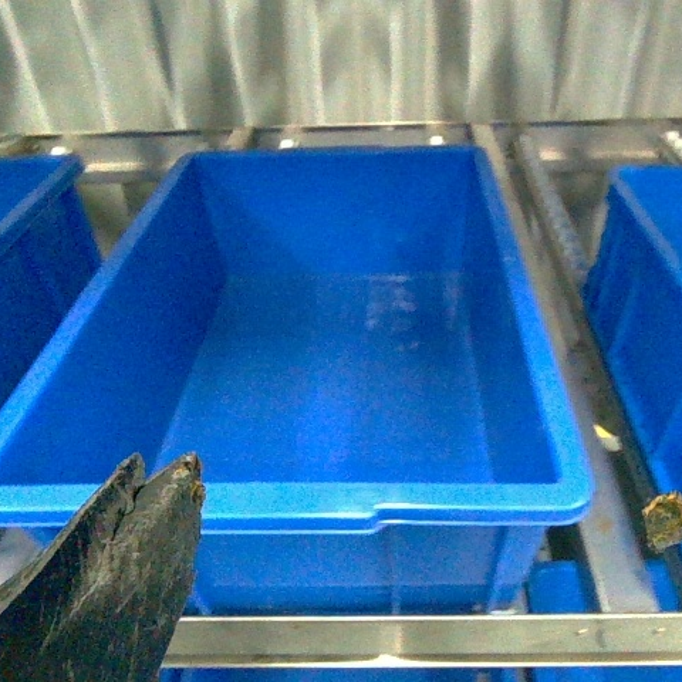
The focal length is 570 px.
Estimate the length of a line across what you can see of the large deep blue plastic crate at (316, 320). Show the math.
Actual size ≈ 35.2 cm
Edges: (21, 385), (560, 378)
Apparent size = sqrt((560 - 21)^2 + (385 - 378)^2) = 539 px
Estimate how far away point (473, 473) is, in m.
0.514
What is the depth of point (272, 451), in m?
0.536
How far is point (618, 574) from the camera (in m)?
0.392
